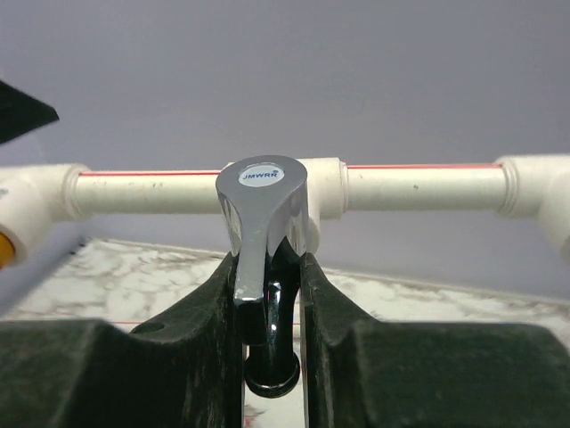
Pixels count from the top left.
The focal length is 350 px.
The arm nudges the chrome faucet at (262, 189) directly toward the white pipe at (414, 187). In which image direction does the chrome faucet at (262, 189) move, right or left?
right
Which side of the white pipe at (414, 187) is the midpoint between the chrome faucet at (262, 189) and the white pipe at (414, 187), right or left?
left
